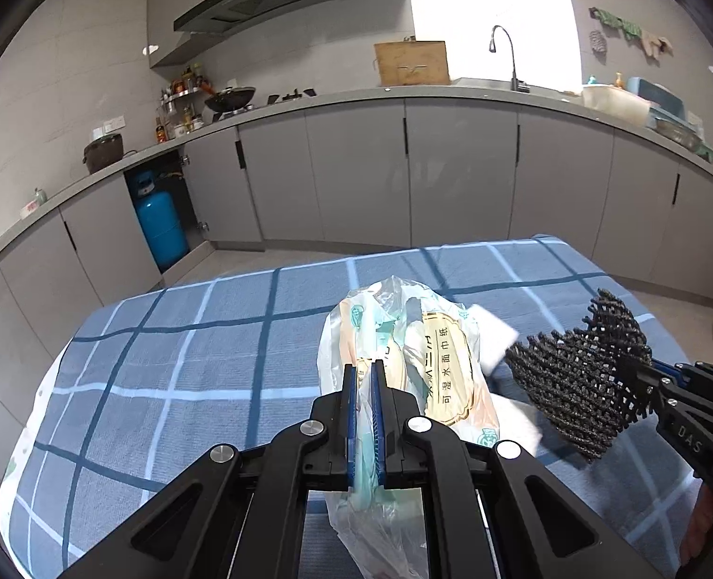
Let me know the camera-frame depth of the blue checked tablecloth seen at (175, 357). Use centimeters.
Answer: 28.5 centimetres
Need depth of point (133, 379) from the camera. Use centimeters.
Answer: 25.6 centimetres
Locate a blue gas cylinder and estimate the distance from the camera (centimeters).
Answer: (158, 225), 137.4 centimetres
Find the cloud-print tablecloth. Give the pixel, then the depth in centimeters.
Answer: I can't answer that: there isn't a cloud-print tablecloth in the photo.
